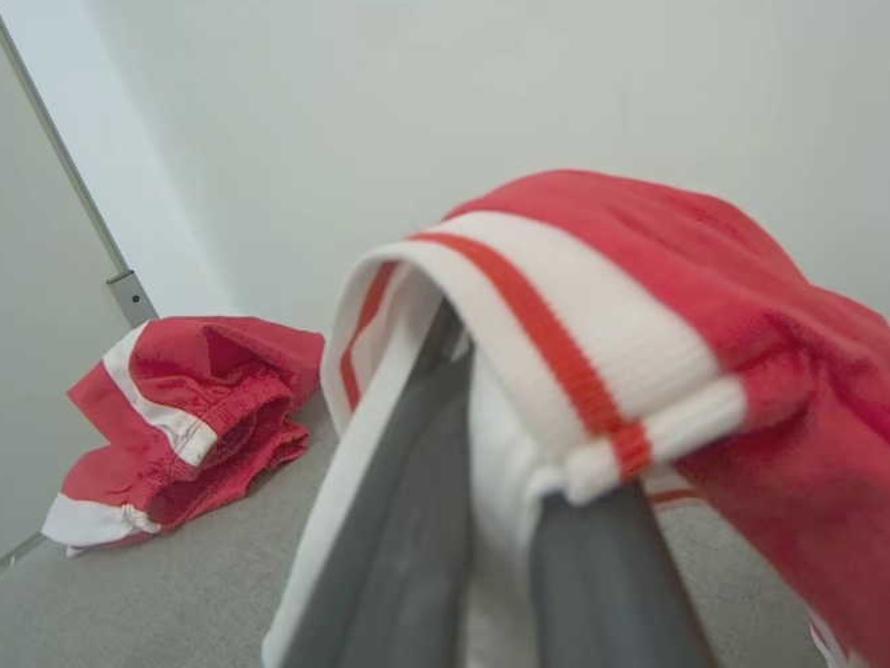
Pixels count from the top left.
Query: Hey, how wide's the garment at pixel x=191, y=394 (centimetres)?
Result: 12.7 centimeters
